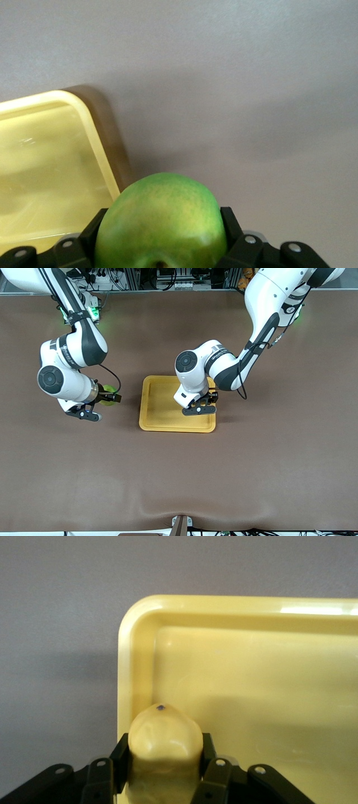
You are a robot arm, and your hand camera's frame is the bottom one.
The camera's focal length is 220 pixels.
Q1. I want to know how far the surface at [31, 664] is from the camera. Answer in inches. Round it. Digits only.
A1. 10

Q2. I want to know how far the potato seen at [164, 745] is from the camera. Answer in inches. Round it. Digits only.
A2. 5

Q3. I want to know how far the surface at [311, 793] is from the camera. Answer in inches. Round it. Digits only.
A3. 8

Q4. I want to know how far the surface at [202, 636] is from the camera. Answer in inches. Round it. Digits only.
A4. 8

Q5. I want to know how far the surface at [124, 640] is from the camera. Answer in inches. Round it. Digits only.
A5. 8

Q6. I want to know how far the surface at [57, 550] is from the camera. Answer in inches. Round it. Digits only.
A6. 9

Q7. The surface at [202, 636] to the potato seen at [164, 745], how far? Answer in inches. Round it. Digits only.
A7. 5

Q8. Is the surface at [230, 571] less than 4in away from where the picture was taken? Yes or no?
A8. No.

